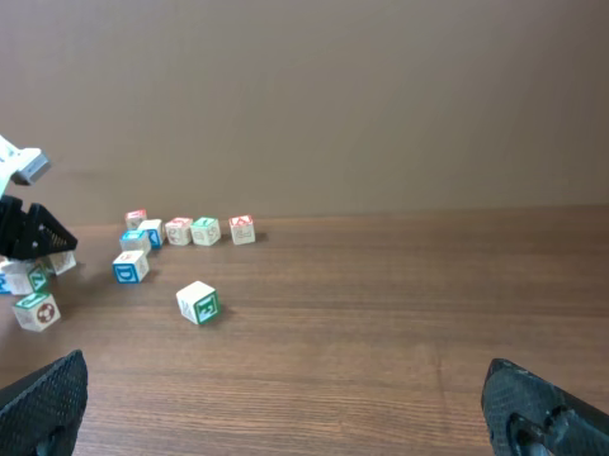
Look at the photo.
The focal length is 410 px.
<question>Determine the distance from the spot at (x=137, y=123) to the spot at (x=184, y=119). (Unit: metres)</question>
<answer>0.074 metres</answer>
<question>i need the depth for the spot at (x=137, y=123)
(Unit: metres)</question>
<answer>0.606 metres</answer>
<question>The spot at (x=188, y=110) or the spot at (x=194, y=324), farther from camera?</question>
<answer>The spot at (x=188, y=110)</answer>
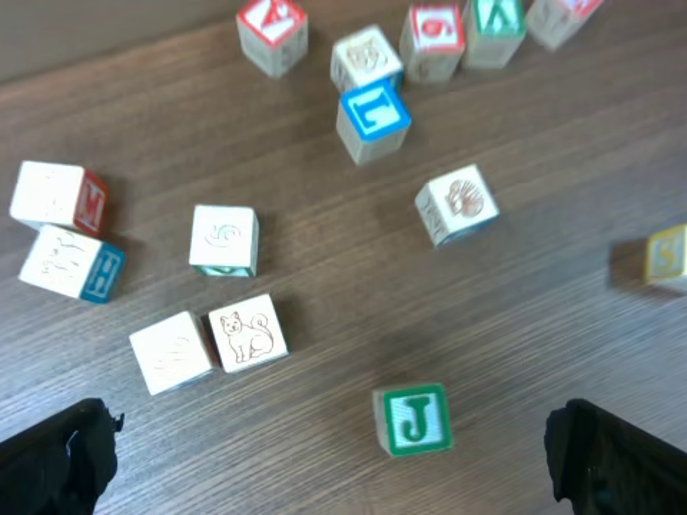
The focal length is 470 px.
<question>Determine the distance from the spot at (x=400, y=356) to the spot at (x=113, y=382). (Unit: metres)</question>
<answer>0.151 metres</answer>
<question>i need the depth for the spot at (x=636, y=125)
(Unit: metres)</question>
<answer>0.300 metres</answer>
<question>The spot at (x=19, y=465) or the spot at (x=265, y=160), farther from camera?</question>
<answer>The spot at (x=265, y=160)</answer>
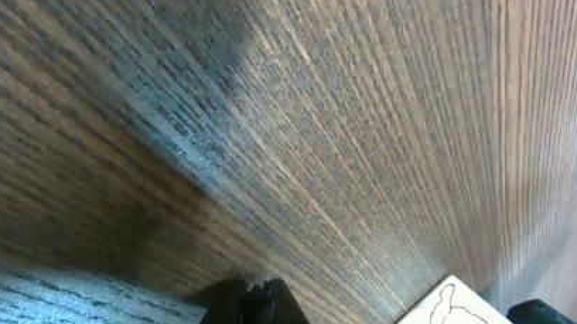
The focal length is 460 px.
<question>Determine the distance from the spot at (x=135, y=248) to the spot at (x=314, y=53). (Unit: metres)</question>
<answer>0.044 metres</answer>
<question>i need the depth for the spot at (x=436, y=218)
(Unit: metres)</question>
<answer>0.144 metres</answer>
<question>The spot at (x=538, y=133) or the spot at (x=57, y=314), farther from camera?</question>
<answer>The spot at (x=538, y=133)</answer>
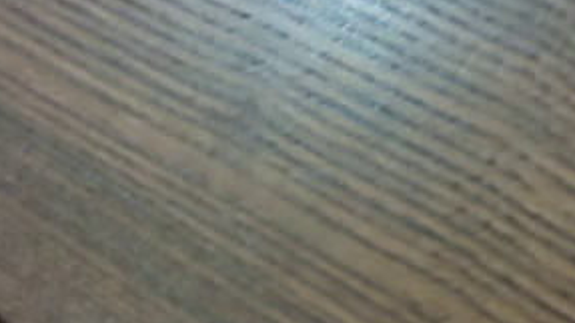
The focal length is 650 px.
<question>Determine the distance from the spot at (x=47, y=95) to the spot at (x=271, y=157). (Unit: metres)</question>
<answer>0.049 metres</answer>
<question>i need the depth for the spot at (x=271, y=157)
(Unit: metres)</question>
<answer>0.114 metres</answer>
